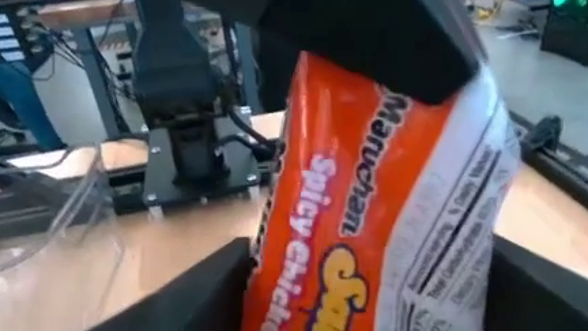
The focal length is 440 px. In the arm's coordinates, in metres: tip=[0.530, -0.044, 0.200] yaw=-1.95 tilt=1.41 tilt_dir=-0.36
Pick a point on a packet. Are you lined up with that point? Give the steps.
Packet: at (398, 168)
Going straight down, the gripper lands at: (353, 263)
Error right in the image ≈ 0.008 m
Error up in the image ≈ -0.013 m, ignoring height (the point only appears above the landing spot because of the viewpoint)
Image right, in the arm's axes = (cos(yaw), sin(yaw)) = (cos(-1.95), sin(-1.95)) = (-0.370, -0.929)
Image up, in the arm's axes = (-sin(yaw), cos(yaw)) = (0.929, -0.370)
Move = error right × image right + error up × image up = 0.008 × (-0.370, -0.929) + (-0.013) × (0.929, -0.370) = (-0.015, -0.003) m
Target = tip + move = (0.530, -0.044) + (-0.015, -0.003) = (0.515, -0.047) m
Length of the move = √((-0.015)² + (-0.003)²) = 0.015 m
Lined up (within 0.02 m)? 0.015 < 0.02, so yes
